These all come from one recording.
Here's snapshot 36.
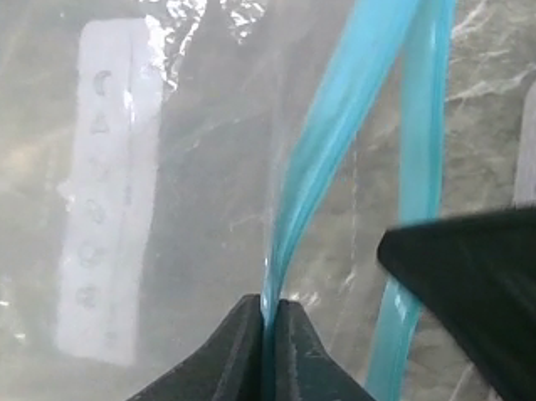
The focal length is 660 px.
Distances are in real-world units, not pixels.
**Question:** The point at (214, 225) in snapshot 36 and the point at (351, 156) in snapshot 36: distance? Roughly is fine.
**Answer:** The distance is about 0.08 m.

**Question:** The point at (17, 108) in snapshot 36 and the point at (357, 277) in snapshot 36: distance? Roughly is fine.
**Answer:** roughly 0.19 m

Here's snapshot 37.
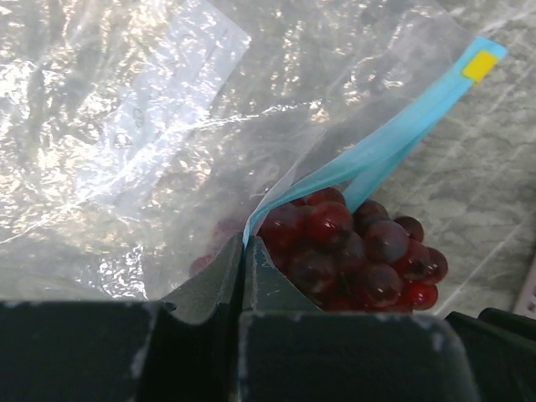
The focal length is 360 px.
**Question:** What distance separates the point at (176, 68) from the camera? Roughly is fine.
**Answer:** Roughly 0.19 m from the viewpoint.

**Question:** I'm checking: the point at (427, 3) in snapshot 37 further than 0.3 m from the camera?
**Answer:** No.

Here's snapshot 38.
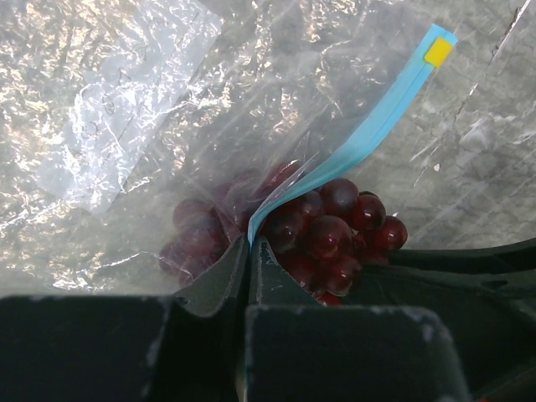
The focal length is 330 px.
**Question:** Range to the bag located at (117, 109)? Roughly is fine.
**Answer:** That's 0.17 m.

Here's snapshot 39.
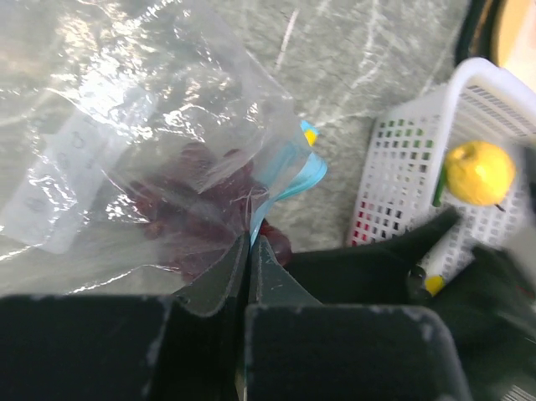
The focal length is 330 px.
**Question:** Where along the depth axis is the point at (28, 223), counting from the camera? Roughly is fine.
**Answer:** I'd say 0.21 m.

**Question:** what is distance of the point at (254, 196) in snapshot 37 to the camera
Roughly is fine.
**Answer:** Maybe 0.21 m.

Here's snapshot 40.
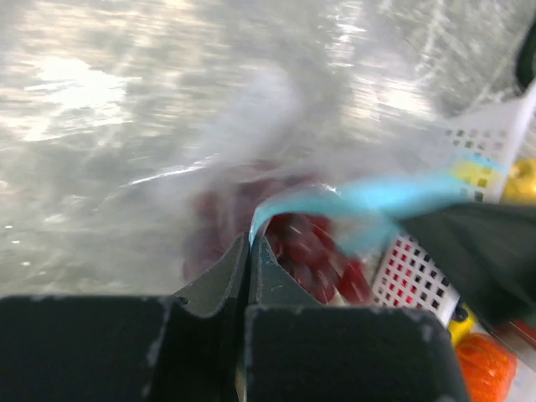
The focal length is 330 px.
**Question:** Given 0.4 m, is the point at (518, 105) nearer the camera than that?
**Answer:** Yes.

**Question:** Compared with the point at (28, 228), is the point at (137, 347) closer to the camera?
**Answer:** Yes.

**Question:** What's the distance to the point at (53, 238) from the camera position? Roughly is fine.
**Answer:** It's about 0.21 m away.

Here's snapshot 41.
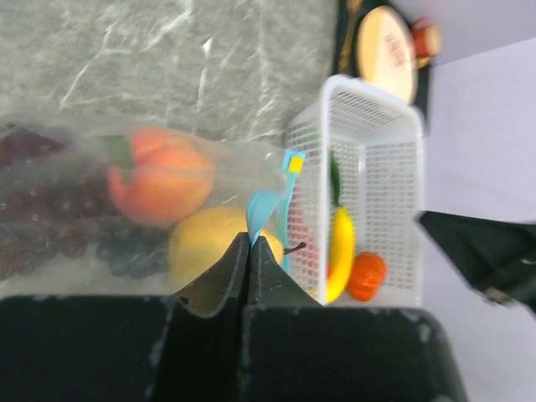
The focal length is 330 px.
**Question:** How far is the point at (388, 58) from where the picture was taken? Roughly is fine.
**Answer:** Roughly 0.66 m.

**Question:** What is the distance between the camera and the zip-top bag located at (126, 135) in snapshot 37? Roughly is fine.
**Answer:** The zip-top bag located at (126, 135) in snapshot 37 sits about 0.19 m away.

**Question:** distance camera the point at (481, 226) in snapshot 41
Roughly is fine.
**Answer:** I'd say 0.27 m.

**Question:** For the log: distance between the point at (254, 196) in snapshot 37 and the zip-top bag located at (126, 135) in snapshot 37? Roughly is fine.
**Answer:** roughly 0.08 m

